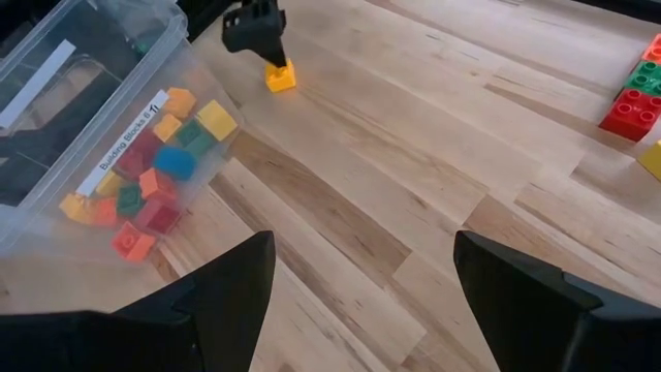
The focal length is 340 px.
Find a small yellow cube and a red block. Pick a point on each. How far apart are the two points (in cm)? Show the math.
Small yellow cube: pixel (108, 186), depth ≈ 29.0 cm
Red block: pixel (157, 217), depth ≈ 35.7 cm
Difference across the image ≈ 3.4 cm
Depth difference = 35.7 - 29.0 = 6.7 cm
Total distance = √(difference across the image² + depth difference²) = √(3.4² + 6.7²) = 7.5 cm
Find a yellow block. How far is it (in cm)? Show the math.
Location: (217, 120)
Edges: (207, 129), (225, 111)
Apparent span = √((225 - 207)² + (129 - 111)²) = 25 px
Actual span ≈ 2.9 cm
Distance from the camera = focal length · actual span / apparent span = 340 · 2.9 / 25 = 39.4 cm
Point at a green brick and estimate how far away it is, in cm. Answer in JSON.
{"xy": [643, 81], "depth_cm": 28.3}
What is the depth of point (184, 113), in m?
0.33
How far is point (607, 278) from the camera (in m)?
0.25
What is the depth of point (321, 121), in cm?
38.4
